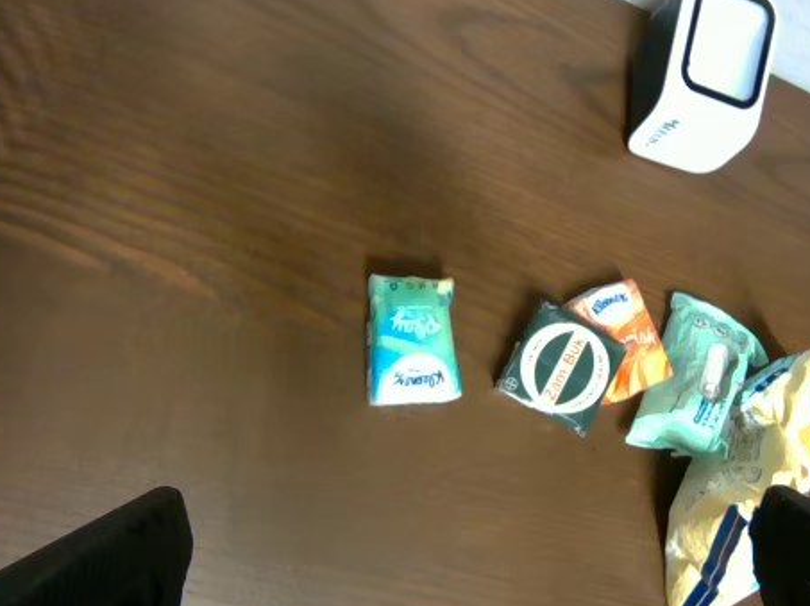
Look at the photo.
Which direction and how far sideways to align the fingertips with the snack bag located at (610, 306)? -> right by 0.096 m
Which direction and how far sideways to align the fingertips with the green ointment box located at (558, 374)? -> right by 0.057 m
Does the TCP fall short of the snack bag located at (610, 306) after 0.4 m along its heading? -> no
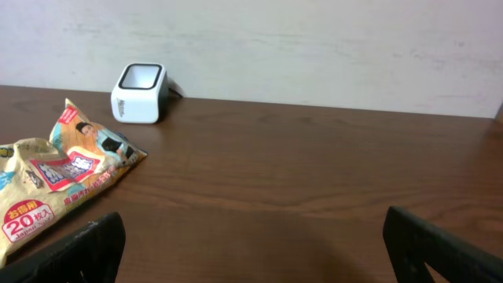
Which direction and how far sideways to align the fingertips with the small white box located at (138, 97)? -> left by 0.204 m
Which direction and how far sideways to align the fingertips with the snack bag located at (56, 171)? -> left by 0.230 m
Does the TCP fall short of the snack bag after 0.4 m along its heading? -> no
